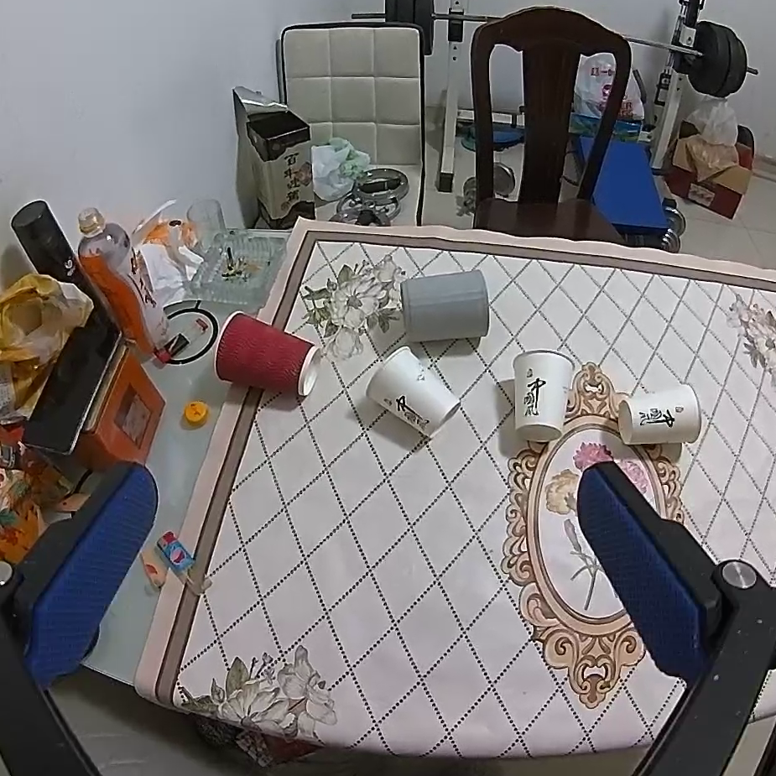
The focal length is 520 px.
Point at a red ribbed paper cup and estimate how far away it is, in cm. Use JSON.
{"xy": [258, 356], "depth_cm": 59.4}
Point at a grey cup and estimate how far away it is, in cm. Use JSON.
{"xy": [440, 307], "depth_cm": 62.0}
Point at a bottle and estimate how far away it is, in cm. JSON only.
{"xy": [109, 262], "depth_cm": 56.0}
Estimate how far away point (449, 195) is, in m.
2.06
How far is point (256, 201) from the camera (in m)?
1.32
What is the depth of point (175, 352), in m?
0.69
